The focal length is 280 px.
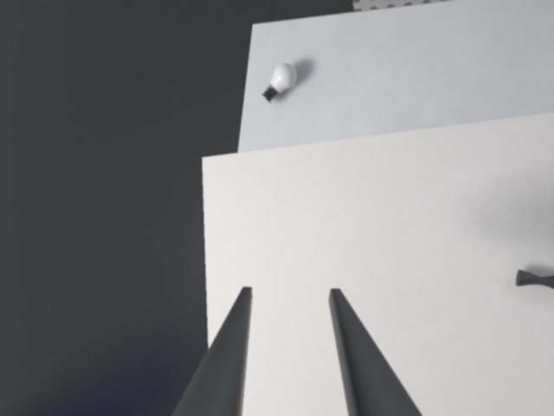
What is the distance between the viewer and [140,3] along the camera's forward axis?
3.674 feet

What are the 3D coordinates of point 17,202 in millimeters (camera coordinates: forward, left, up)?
(1426, 1302, 28)

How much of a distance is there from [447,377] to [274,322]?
0.134 m

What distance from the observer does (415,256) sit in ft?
0.686

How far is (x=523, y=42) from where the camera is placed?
187mm

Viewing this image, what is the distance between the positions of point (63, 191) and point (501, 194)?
1.575 m

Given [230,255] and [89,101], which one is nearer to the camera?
[230,255]

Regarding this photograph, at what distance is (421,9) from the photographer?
20.9 centimetres

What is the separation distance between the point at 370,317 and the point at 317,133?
0.153 m

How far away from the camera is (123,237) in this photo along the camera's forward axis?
1.153 meters

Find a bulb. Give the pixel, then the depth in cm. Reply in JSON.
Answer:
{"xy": [280, 81], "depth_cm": 23.2}

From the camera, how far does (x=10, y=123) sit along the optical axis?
57.09 inches

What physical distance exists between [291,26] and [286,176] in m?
0.130

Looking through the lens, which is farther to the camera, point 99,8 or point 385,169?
point 99,8

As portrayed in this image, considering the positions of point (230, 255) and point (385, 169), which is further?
point (230, 255)

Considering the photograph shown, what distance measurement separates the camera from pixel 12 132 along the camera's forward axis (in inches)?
56.86

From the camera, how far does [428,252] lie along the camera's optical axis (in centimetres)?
20.6

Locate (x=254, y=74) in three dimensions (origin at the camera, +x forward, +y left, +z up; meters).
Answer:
(0.260, 0.021, 0.122)
